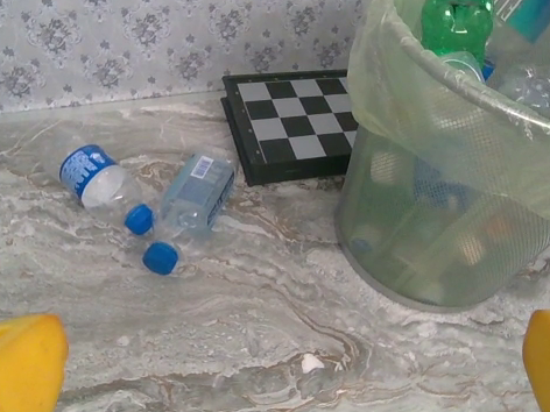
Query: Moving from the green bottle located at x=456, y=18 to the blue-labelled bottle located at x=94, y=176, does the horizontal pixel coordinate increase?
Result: No
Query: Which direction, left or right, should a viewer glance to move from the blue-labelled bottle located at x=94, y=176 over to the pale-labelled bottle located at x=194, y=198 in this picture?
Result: Right
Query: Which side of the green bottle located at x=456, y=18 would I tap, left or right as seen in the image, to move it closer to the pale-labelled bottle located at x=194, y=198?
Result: Right
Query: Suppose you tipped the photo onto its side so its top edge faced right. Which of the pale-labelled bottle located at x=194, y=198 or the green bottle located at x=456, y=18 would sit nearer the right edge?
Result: The green bottle
